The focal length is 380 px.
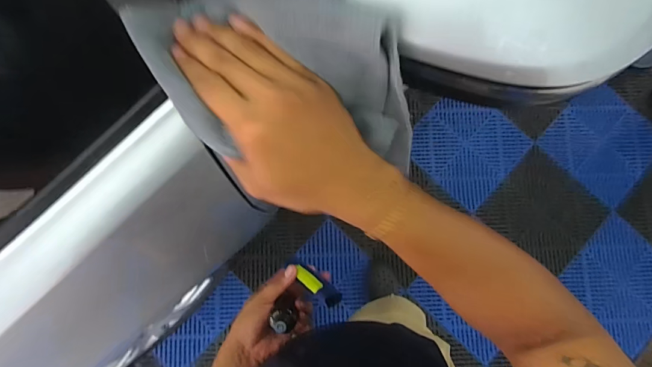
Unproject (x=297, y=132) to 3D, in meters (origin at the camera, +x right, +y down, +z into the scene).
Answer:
(-0.019, -0.033, 0.249)

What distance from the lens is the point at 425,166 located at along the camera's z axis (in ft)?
4.99

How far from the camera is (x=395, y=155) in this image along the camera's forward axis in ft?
1.09

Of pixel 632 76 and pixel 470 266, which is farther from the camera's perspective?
pixel 632 76

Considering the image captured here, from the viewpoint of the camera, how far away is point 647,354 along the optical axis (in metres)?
1.51

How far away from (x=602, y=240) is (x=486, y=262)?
157.8 centimetres

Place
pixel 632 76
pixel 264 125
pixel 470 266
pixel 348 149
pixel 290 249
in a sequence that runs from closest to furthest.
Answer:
pixel 264 125, pixel 348 149, pixel 470 266, pixel 290 249, pixel 632 76

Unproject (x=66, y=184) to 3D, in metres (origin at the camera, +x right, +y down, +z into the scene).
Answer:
(-0.253, 0.001, 0.365)

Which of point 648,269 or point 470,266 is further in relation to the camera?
point 648,269

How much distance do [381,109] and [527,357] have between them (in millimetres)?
242

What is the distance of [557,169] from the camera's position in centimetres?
156.4

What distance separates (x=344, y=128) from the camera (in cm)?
26.8

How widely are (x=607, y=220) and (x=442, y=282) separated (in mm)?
1574

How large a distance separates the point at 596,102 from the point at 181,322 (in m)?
1.82

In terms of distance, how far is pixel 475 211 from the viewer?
5.095ft

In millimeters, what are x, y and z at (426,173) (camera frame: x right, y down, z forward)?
(395, -40, 1515)

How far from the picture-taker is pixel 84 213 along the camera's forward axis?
0.40 m

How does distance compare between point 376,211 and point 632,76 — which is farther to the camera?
point 632,76

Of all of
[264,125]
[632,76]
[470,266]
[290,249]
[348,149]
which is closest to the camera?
[264,125]

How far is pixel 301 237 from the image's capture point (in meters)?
1.48

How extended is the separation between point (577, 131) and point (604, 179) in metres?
0.24

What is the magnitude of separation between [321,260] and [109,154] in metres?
1.17

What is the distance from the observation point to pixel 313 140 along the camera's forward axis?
254mm
